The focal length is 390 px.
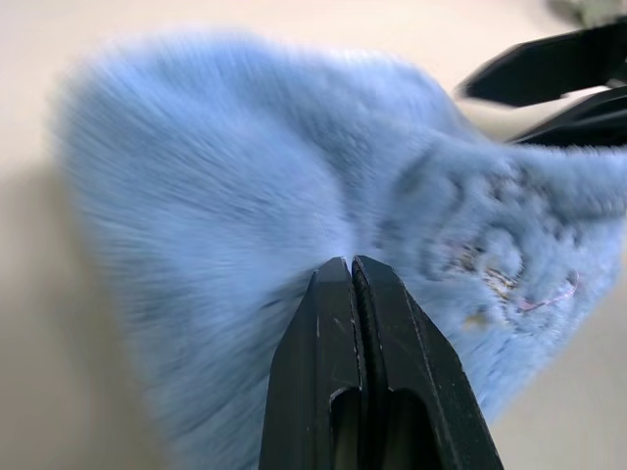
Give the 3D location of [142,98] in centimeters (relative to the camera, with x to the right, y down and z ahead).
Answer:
(-4.2, -3.4, 9.4)

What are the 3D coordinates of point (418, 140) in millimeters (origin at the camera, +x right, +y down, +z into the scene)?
(32, -29, 117)

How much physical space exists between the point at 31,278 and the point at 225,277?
6.7 centimetres

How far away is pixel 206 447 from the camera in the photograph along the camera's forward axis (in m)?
0.075

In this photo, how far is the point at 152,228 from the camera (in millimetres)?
86

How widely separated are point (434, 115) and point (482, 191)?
47 mm

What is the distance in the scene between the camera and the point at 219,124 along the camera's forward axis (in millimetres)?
99

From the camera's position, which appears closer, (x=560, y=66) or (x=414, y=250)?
(x=414, y=250)

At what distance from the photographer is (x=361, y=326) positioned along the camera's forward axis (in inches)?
2.81

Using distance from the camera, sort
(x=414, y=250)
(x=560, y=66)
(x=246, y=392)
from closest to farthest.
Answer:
(x=246, y=392)
(x=414, y=250)
(x=560, y=66)

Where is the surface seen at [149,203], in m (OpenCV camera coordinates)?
(-0.038, -0.008, 0.088)

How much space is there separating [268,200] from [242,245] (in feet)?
0.046

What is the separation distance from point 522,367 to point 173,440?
3.34 inches

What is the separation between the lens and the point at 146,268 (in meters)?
0.085

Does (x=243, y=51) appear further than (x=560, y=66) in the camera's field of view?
No

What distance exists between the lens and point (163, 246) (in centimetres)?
8.5

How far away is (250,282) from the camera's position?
0.290 feet

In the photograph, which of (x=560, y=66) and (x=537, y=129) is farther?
(x=560, y=66)

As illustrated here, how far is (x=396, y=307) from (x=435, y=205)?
46 millimetres

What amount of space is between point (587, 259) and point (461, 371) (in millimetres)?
69

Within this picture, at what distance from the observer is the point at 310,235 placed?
101 mm

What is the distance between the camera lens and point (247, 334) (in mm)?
84

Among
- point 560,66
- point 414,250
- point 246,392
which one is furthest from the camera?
point 560,66
